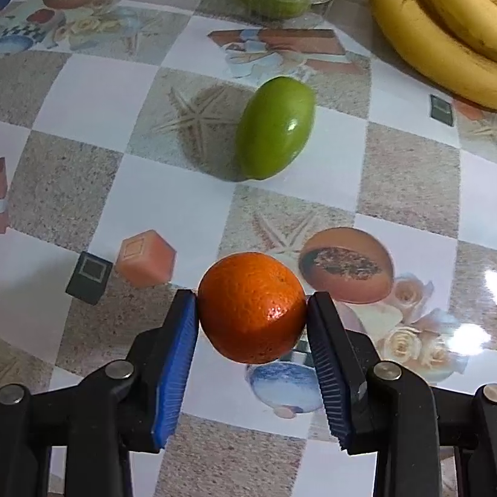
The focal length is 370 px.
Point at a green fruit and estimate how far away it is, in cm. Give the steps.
Location: (273, 132)
Edge pixels: (254, 178), (294, 80)
Size in the image = √((294 − 254)² + (178 − 80)²) = 106 px
Actual size ≈ 5.6 cm
Depth = focal length × actual size ÷ size in the image = 370 × 5.6 ÷ 106 = 19.5 cm
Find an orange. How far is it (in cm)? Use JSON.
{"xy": [250, 298], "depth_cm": 10.8}
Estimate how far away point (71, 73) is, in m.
0.22
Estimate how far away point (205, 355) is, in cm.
16.9
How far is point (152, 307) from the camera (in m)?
0.18
